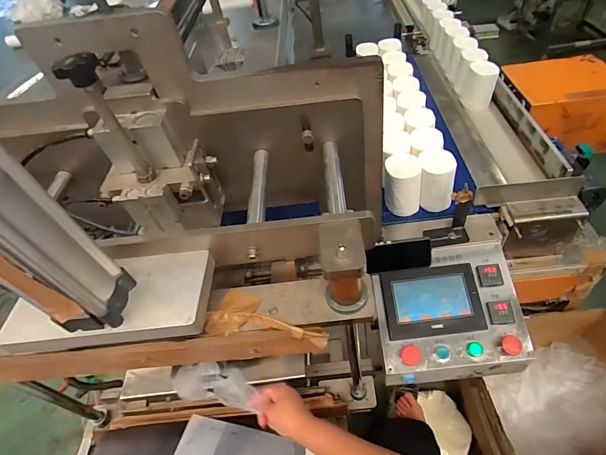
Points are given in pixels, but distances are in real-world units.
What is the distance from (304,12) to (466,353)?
1.483 m

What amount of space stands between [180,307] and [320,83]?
355 millimetres

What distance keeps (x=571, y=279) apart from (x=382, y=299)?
1.917 feet

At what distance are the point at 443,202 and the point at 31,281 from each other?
0.787m

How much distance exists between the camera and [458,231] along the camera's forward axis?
2.649 ft

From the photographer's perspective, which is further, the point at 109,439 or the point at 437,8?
the point at 437,8

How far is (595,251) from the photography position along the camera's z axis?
0.855m

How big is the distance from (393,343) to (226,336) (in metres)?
0.416

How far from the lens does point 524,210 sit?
798 mm

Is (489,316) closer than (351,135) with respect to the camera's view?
No

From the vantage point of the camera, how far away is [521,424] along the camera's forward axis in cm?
113.0

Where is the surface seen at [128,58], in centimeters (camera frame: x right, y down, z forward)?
(-25.1, -24.7, 55.0)

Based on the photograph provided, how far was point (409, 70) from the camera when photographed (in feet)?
3.682

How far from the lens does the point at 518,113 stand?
3.226ft

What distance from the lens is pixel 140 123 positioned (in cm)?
52.9

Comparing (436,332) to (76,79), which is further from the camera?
(436,332)

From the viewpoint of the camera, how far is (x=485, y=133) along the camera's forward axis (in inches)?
40.73

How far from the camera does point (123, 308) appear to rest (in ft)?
1.392

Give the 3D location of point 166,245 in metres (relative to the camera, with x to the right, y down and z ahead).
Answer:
(-0.168, 0.022, 0.465)

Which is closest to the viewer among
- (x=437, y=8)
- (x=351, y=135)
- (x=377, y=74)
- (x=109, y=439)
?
(x=377, y=74)

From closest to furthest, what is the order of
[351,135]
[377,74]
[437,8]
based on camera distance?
[377,74] < [351,135] < [437,8]

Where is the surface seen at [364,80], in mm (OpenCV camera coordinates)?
(90, -210, 502)

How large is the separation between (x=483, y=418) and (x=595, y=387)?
428 mm
